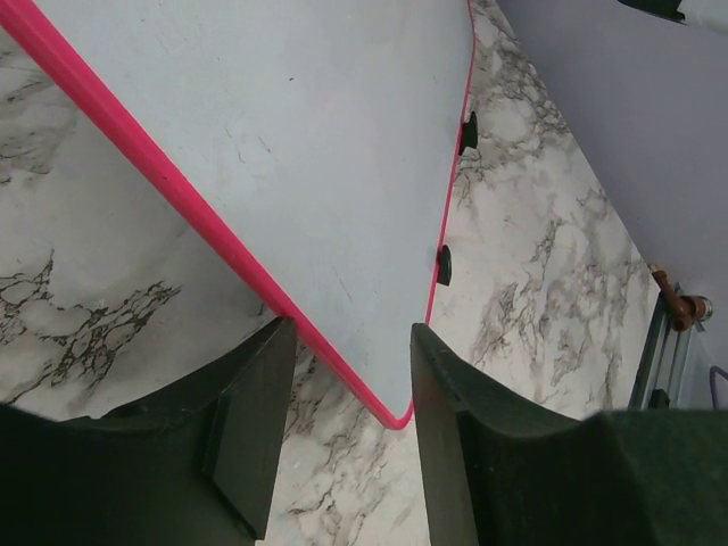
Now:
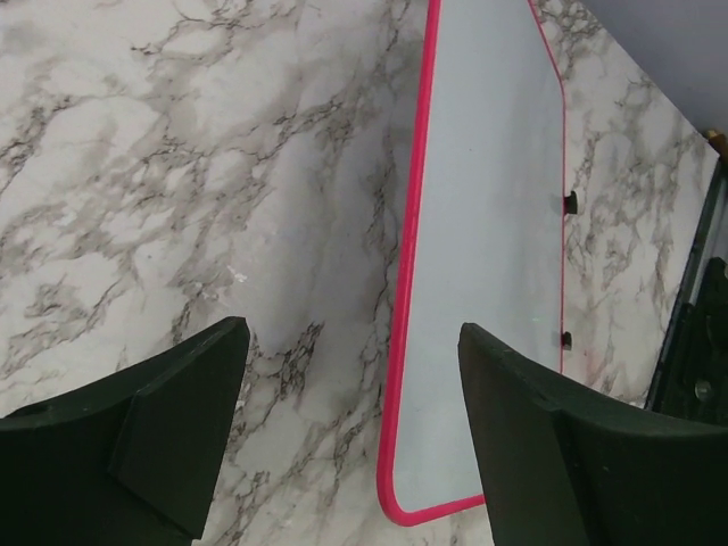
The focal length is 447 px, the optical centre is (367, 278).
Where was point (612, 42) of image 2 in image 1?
[577, 148]
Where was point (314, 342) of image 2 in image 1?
[152, 312]
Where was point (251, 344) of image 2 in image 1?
[38, 274]
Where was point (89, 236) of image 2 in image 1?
out of view
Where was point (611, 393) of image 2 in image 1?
hidden
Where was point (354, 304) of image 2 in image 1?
[236, 281]
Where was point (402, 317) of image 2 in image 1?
moved
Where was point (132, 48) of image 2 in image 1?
out of view
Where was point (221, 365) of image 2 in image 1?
on the gripper
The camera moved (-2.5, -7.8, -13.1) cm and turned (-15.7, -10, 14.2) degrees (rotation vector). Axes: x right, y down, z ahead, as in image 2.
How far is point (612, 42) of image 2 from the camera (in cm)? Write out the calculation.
In image 1: (577, 148)
Lens distortion: small
Without the rotation = (577, 148) rotated by (15.7, 10, -14.2) degrees = (658, -100)
Shift in y = -100 - 42 = -142 px
Pixels from centre = -100 - 278 = -378 px
Depth = (focal length · move down - pixels from centre · move ahead) / shift = (447 · (-7.8) - (-378) · (-13.1)) / (-142) = (-3486.6 - 4951.8) / (-142) = -8438.4 / (-142) = 59.4 cm
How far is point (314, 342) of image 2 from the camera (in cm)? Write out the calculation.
In image 1: (152, 312)
Lens distortion: small
Without the rotation = (152, 312) rotated by (15.7, 10, -14.2) degrees = (240, 231)
Shift in y = 231 - 342 = -111 px
Pixels from centre = 231 - 278 = -47 px
Depth = (focal length · move down - pixels from centre · move ahead) / shift = (447 · (-7.8) - (-47) · (-13.1)) / (-111) = (-3486.6 - 615.7) / (-111) = -4102.3 / (-111) = 37.0 cm
